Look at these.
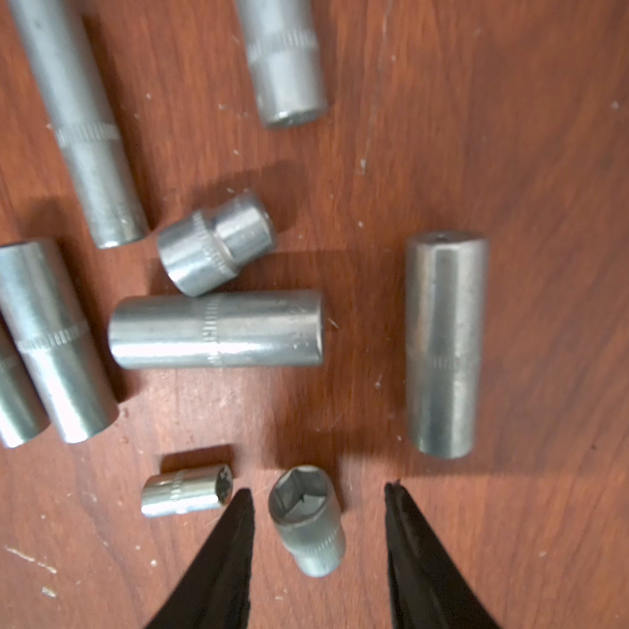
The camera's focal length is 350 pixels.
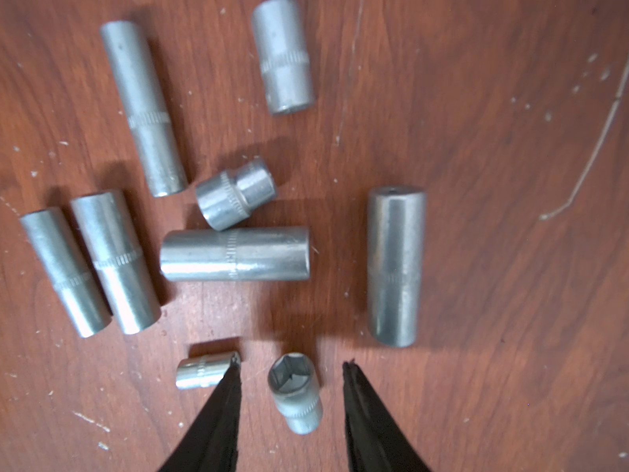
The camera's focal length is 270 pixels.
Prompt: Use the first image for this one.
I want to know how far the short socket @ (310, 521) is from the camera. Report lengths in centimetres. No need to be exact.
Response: 9 cm

